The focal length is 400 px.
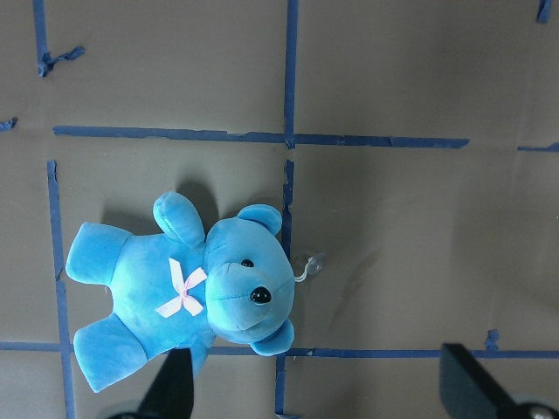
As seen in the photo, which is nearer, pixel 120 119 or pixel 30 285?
pixel 120 119

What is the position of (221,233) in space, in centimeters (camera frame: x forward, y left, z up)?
(38.5, 5.7, -2.1)

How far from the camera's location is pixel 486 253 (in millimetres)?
443

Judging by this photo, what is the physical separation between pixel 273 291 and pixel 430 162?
0.696 ft

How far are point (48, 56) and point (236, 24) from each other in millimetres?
185

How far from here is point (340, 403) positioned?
47.7 cm

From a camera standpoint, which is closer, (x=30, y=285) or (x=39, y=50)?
(x=39, y=50)

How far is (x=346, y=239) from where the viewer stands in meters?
0.436

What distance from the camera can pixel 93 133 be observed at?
408 millimetres

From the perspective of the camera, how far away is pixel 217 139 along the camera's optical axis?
41.2cm

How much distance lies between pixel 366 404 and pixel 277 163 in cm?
30.3

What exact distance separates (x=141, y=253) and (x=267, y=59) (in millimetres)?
224

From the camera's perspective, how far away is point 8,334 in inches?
17.72

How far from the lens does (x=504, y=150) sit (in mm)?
420

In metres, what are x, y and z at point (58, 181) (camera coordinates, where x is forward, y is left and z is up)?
(0.417, 0.230, 0.031)

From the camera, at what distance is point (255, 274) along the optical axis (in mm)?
351

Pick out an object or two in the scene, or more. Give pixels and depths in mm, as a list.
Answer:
- teddy (188,291): 383 mm

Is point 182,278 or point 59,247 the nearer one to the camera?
point 182,278
